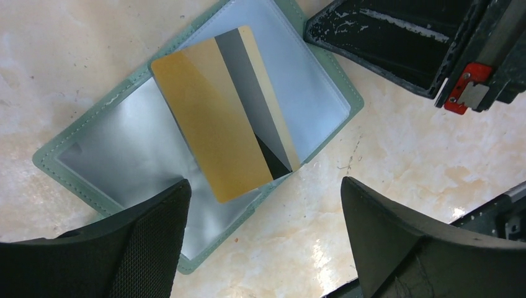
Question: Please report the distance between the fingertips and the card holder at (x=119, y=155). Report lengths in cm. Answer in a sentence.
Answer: Distance from the claw tips to the card holder at (x=119, y=155) is estimated at 8.1 cm.

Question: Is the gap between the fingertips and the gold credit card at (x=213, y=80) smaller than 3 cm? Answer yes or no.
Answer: No.

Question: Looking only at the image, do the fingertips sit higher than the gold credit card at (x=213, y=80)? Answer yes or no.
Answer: No.

